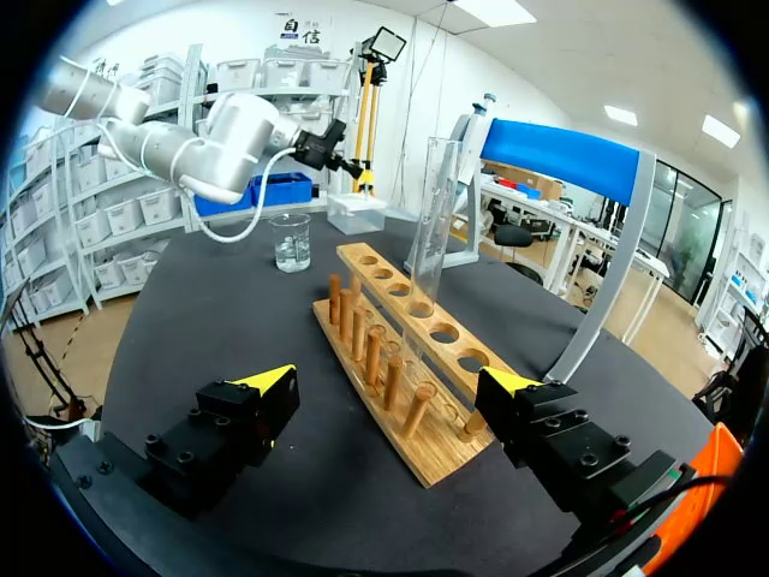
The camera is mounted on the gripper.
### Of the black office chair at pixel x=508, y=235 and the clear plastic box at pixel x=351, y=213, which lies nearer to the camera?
The clear plastic box

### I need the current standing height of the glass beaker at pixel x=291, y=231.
Approx. 82 millimetres

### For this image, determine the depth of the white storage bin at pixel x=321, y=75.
Approx. 1278 millimetres

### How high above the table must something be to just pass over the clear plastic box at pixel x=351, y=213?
Approx. 71 millimetres

